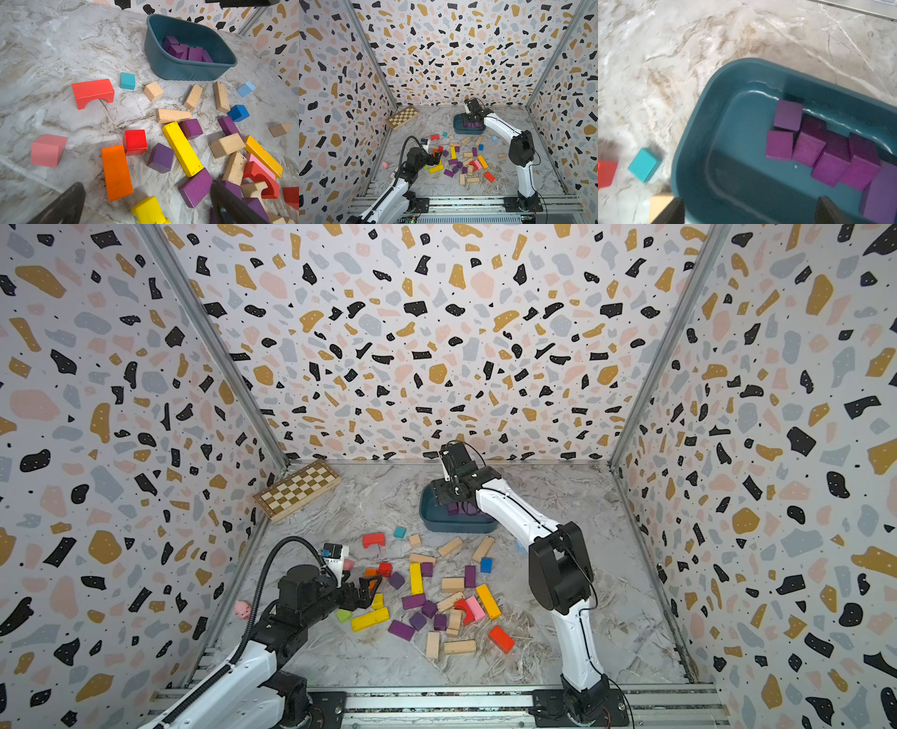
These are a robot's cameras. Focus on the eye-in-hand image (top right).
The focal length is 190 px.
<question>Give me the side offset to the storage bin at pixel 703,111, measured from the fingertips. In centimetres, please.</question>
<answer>5.3 cm left.</answer>
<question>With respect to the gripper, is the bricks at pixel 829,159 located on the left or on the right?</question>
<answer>Easy: right.</answer>
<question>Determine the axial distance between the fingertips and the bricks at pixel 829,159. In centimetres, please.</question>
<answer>Close to 9.4 cm.</answer>
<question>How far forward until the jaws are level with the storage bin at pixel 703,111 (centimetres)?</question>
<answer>11.5 cm in the pointing direction.</answer>
